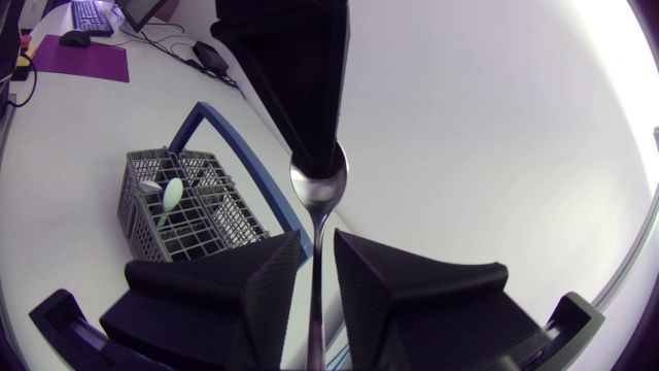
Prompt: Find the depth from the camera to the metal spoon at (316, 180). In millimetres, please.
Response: about 119 millimetres

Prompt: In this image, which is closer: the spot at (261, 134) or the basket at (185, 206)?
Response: the basket at (185, 206)

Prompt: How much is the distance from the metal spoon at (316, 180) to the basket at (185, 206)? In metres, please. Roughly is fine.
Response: about 0.19 metres

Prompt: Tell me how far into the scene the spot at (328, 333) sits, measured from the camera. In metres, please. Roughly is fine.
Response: about 0.37 metres

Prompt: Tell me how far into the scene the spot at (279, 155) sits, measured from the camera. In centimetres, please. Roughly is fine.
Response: about 80 centimetres

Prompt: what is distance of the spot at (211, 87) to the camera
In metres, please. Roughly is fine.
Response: about 0.80 metres

